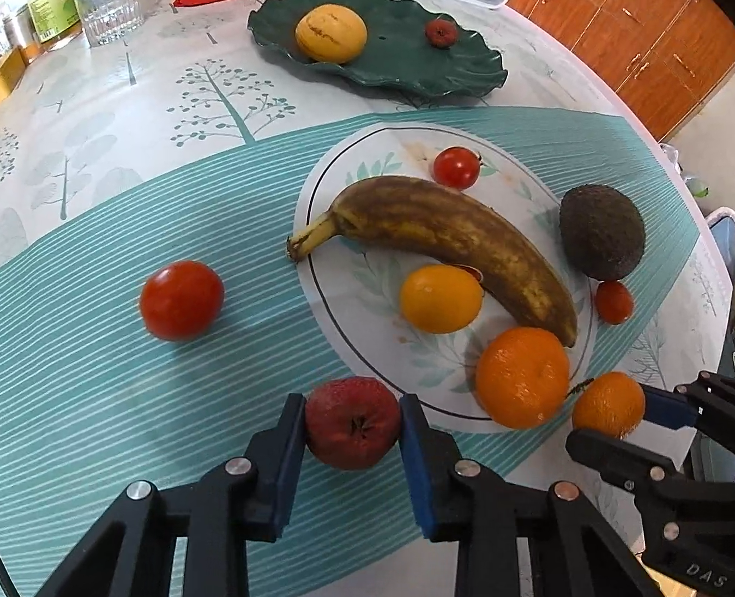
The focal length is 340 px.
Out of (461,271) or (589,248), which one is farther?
(589,248)

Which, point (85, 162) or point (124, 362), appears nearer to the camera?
point (124, 362)

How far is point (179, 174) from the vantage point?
0.531 feet

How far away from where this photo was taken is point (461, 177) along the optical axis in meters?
0.181

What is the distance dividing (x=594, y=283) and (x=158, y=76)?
37.7 centimetres

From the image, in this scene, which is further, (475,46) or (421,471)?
(475,46)

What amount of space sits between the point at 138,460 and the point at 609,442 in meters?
0.202

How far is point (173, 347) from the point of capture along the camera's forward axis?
0.425 feet

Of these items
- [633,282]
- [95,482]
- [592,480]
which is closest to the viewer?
[95,482]

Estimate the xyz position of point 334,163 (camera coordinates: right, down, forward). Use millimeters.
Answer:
(-18, -79, 185)

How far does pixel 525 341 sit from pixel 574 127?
1.028ft

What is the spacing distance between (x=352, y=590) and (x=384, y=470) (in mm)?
62

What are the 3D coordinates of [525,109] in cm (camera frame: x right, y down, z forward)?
(16.0, -19.1, 27.0)

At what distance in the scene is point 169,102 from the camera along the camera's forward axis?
182 millimetres

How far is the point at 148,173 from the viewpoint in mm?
158

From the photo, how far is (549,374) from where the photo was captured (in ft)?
0.416

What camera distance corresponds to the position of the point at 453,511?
65 mm

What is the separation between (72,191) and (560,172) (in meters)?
0.367

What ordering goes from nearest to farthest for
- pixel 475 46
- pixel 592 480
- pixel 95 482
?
pixel 95 482 < pixel 592 480 < pixel 475 46

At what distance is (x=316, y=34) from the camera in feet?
0.594

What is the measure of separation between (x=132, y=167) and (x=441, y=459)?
0.722ft

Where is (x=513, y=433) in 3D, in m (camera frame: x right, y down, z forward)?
(0.075, 0.067, 0.149)

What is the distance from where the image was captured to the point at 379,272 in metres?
0.164
